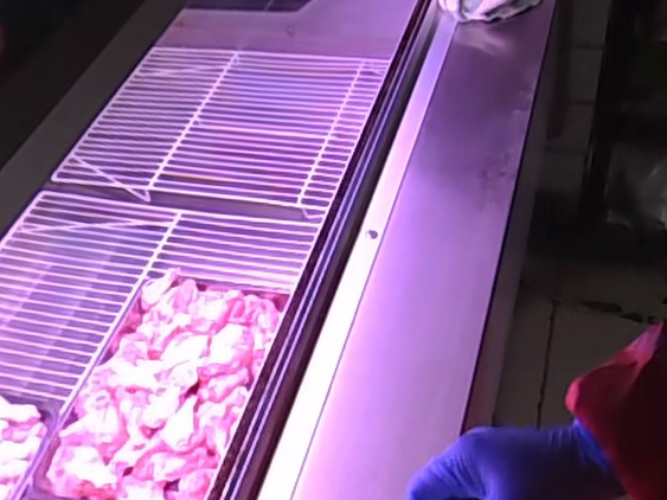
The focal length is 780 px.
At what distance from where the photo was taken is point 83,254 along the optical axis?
4.609 feet

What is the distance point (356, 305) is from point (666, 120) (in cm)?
116.3

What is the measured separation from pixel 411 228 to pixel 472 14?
0.473m

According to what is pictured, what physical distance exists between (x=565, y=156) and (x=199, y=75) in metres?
0.831

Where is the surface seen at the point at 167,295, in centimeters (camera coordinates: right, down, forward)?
(-26.6, 7.3, 127.4)

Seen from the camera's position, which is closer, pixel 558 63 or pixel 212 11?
pixel 558 63

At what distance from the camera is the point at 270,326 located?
3.850ft

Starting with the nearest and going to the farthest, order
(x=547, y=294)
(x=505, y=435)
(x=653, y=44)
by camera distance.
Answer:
(x=505, y=435)
(x=653, y=44)
(x=547, y=294)

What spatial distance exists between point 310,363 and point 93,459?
0.383m

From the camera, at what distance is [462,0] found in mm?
1232

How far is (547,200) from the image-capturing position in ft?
5.799

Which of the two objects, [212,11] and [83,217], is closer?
[83,217]

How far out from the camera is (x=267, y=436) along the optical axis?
2.672 ft

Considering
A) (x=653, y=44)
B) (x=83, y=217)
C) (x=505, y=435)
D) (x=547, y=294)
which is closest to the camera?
(x=505, y=435)

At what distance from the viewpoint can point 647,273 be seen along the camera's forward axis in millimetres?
1867

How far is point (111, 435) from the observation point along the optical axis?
106.0 centimetres

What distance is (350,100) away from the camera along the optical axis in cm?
154.7

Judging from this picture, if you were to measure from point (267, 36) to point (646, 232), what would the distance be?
1.015 metres

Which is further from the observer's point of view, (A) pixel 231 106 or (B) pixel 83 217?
(A) pixel 231 106

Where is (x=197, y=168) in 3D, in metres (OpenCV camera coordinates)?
(-0.270, -0.162, 1.558)

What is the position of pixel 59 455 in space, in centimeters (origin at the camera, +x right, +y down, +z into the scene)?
(-36.7, 27.5, 108.6)

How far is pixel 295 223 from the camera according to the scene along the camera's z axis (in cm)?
144.4

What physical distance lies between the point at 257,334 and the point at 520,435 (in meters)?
0.695
